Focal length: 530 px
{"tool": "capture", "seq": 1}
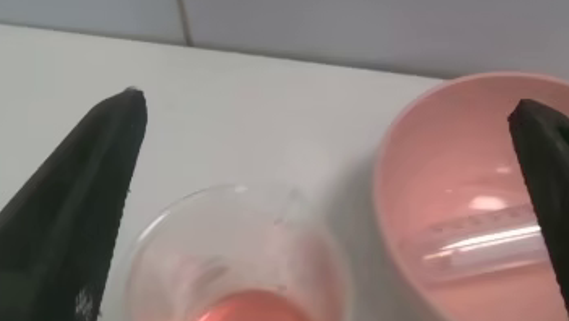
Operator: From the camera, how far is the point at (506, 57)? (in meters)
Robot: 0.344 meters
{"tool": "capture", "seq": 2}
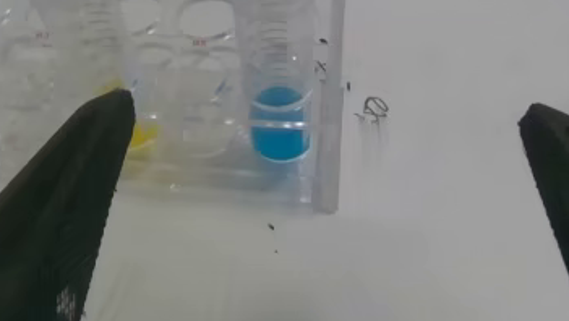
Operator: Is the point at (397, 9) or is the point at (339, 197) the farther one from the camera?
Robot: The point at (397, 9)
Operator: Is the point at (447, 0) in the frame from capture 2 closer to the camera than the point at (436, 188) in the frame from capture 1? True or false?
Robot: False
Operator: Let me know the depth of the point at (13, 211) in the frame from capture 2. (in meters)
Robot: 0.083 meters
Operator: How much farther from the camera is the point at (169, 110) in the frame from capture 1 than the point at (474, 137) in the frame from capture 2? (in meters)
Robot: 0.073 meters
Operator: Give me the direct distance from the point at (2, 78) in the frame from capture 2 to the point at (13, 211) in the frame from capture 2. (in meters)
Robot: 0.261 meters
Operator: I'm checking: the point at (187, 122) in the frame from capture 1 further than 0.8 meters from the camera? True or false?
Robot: False
